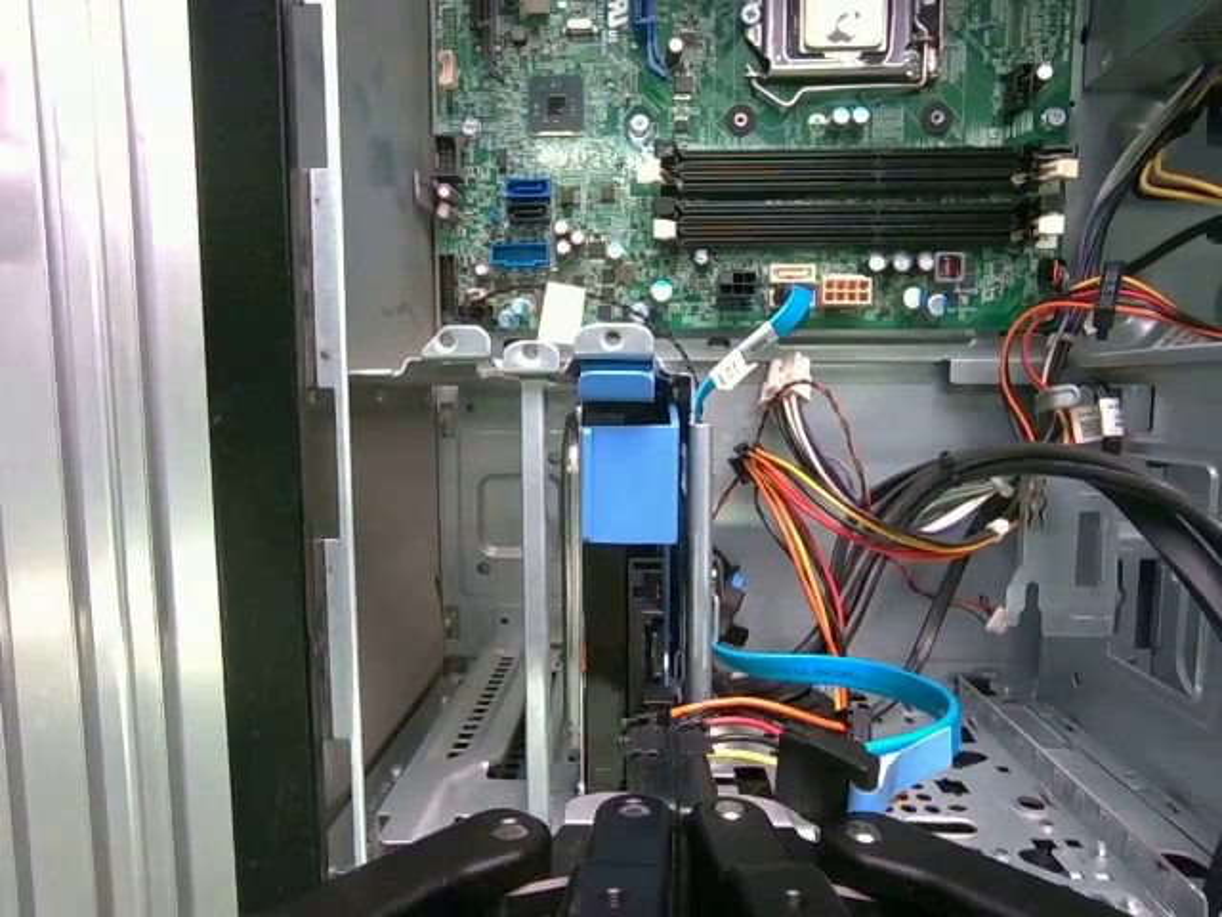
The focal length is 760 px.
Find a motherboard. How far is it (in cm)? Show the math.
Position in the image: (680, 161)
Edge pixels: (436, 167), (1075, 167)
Size in pixels = 1075 − 436 = 639 px
Actual size ≈ 24.1 cm
Depth = focal length × actual size / size in pixels = 760 × 24.1 / 639 = 28.7 cm
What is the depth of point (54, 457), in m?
0.341
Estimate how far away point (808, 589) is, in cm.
25.2
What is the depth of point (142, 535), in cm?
34.2
